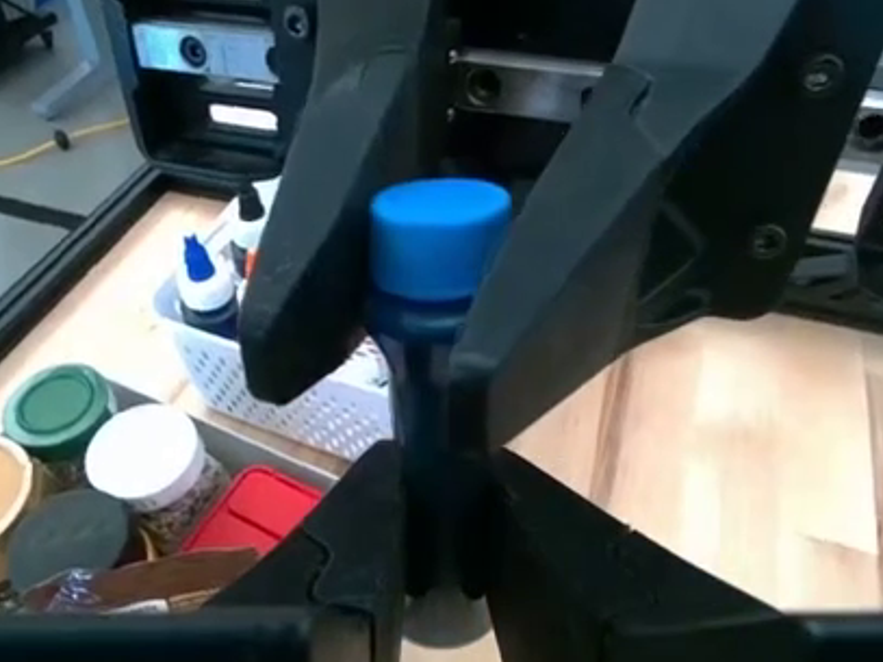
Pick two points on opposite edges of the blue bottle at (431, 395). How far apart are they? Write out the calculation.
Actual size ≈ 5.5 cm
Edges: (423, 594), (441, 179)
Size in the image = √((441 − 423)² + (594 − 179)²) = 415 px
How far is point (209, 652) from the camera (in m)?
0.034
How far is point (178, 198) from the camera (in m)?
0.585
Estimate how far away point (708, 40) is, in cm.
8.7
